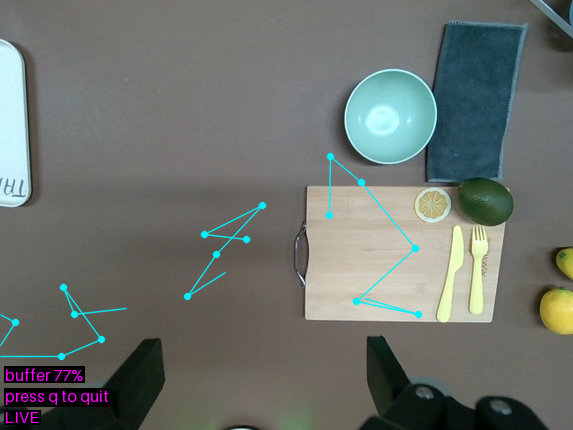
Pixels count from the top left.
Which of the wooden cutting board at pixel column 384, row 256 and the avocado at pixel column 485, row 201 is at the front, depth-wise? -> the avocado
